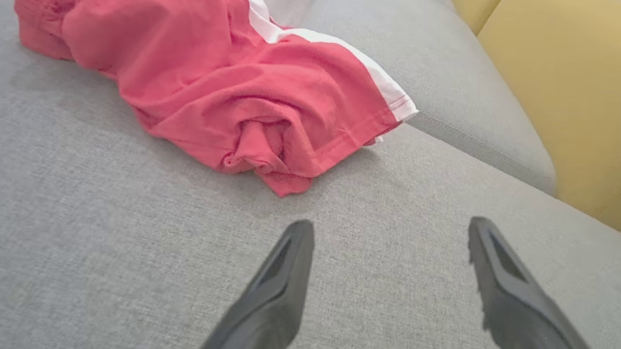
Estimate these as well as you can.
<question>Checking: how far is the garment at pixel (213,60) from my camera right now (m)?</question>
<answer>That's 0.294 m.</answer>
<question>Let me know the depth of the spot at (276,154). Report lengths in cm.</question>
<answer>It's 26.7 cm away.</answer>
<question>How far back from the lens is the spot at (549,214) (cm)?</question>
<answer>Its depth is about 42.5 cm.</answer>
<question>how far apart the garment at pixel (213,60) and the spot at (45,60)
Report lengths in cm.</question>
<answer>Best guess: 11.4 cm.</answer>
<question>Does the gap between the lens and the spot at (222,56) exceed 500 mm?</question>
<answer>Nope.</answer>
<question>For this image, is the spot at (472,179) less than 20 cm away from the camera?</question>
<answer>Nope.</answer>
